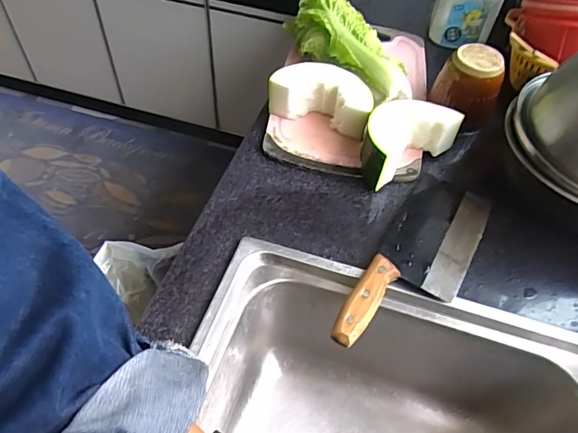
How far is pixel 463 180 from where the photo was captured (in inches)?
26.05

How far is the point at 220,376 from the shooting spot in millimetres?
517

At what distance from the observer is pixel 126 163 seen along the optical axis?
5.598ft

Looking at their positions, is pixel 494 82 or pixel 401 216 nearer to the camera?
pixel 401 216

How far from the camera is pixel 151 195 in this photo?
62.75 inches

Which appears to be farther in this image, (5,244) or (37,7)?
(37,7)

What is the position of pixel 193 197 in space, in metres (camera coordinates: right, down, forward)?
(-0.335, -0.066, 1.616)

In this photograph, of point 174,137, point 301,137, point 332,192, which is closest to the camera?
point 332,192

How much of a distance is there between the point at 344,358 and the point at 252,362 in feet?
0.43

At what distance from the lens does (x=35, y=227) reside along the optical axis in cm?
27.5

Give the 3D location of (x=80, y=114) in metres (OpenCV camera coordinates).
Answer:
(-0.841, -0.411, 1.866)

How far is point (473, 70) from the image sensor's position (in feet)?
2.26

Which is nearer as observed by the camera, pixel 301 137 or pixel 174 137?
pixel 301 137

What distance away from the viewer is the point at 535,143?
60.9cm

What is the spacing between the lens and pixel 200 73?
1.55m

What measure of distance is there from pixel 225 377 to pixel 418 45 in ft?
2.23

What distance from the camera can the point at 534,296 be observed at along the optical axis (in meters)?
0.56

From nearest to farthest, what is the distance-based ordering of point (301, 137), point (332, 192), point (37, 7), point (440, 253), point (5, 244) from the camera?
point (5, 244), point (440, 253), point (332, 192), point (301, 137), point (37, 7)

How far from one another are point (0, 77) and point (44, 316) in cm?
200.8

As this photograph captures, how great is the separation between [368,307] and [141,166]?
1.38 m

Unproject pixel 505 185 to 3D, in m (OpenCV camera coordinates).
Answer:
(0.294, -0.042, 0.641)

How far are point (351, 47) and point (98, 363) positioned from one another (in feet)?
1.97

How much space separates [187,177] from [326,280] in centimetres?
123.0
